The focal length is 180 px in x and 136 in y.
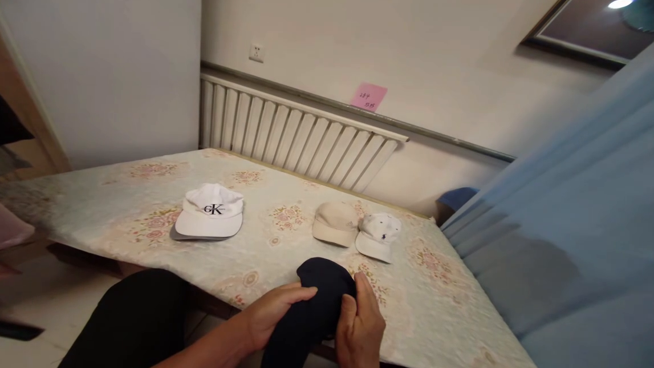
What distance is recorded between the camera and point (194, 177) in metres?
0.759

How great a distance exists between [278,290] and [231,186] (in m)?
0.678

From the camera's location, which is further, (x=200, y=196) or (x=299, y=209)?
(x=299, y=209)

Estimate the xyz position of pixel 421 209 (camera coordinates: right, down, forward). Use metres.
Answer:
(0.620, 0.227, 1.252)

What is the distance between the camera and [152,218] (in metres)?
0.492

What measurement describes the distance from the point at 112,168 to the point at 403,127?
1280mm

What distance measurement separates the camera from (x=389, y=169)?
1.152 m

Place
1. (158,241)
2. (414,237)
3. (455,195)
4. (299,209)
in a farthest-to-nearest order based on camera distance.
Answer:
(455,195)
(414,237)
(299,209)
(158,241)

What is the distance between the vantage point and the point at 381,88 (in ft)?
3.269

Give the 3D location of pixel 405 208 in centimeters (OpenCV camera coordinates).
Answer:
(51.6, 22.0, 125.5)

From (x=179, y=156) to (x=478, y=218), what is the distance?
1.504 meters

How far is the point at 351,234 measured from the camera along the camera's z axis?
0.707 metres

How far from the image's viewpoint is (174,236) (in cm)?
45.4

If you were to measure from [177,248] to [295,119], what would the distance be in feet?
3.190

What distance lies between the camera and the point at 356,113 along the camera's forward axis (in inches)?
38.89

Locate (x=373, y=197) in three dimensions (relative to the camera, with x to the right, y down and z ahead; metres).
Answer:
(0.309, 0.125, 1.263)

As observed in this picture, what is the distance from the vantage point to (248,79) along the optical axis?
987 mm

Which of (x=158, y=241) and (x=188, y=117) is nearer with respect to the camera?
(x=158, y=241)

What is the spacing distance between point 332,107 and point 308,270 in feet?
3.258

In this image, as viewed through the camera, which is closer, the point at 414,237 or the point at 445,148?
the point at 414,237

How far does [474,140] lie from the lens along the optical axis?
103.9 centimetres

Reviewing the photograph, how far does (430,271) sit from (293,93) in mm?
1242

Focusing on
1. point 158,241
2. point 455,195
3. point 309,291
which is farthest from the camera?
point 455,195
